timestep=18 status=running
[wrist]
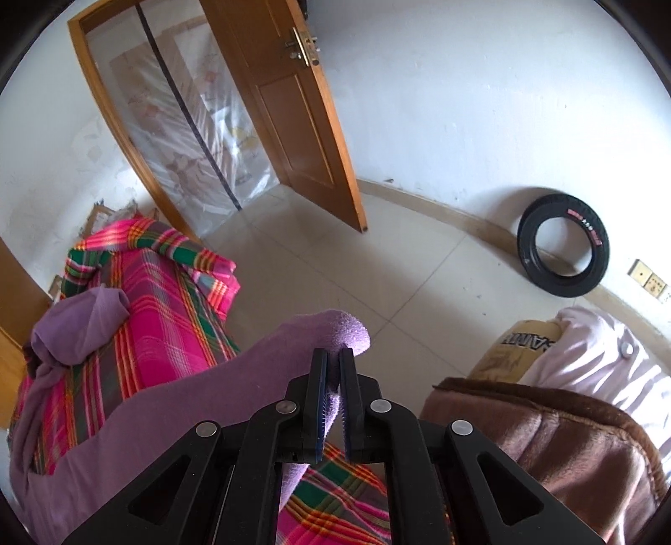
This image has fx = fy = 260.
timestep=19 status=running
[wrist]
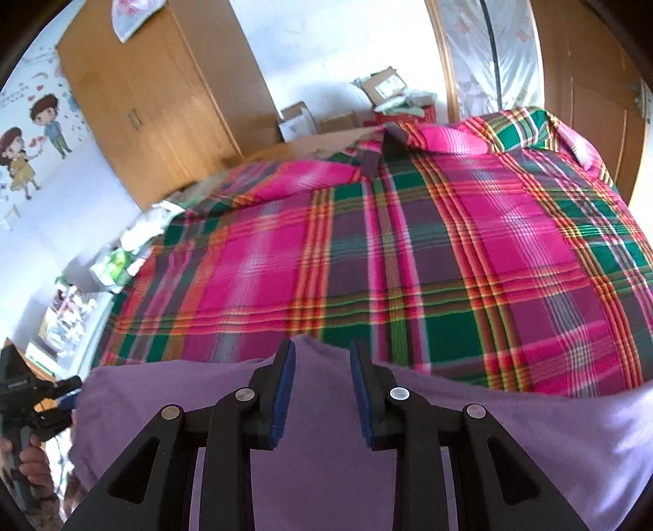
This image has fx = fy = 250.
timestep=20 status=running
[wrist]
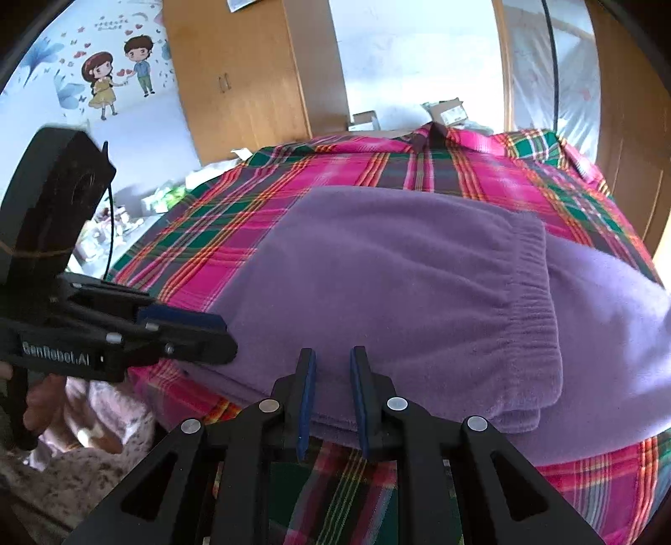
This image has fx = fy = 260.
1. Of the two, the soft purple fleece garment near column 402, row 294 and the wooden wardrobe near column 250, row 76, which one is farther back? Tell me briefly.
The wooden wardrobe is deeper.
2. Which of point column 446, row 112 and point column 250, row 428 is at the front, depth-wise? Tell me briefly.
Going with point column 250, row 428.
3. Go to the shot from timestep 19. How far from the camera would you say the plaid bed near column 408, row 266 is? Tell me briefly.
It's about 19.9 centimeters away.
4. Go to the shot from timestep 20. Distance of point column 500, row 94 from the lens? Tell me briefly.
Depth: 90.1 centimeters.
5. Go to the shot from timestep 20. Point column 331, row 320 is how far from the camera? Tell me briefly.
The depth is 15.6 centimeters.
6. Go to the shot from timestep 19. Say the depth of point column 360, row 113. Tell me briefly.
It's 115.8 centimeters away.
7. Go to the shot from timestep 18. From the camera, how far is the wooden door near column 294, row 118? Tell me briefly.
The depth is 105.4 centimeters.
